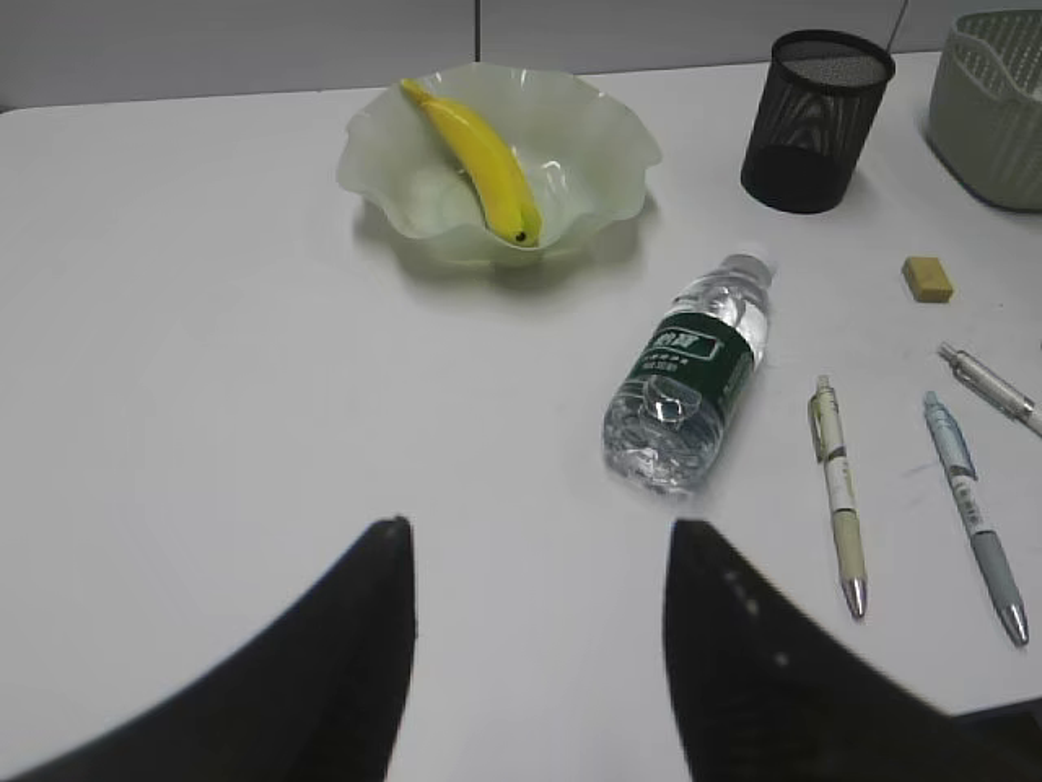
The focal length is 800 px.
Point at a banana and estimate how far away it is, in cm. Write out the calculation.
Position in the image: (481, 163)
Edge pixels: (461, 169), (505, 142)
Apparent size = √((505 - 461)² + (169 - 142)²) = 52 px
Real size ≈ 3.6 cm
Depth = focal length × real size / apparent size = 800 × 3.6 / 52 = 55.4 cm
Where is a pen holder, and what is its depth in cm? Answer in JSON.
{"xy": [814, 123], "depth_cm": 53.7}
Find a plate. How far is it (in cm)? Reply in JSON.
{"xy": [611, 147], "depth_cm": 57.3}
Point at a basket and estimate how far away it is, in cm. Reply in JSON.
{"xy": [993, 98], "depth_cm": 55.7}
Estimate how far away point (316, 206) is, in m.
0.566
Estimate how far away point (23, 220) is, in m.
0.541
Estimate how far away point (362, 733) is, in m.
0.090
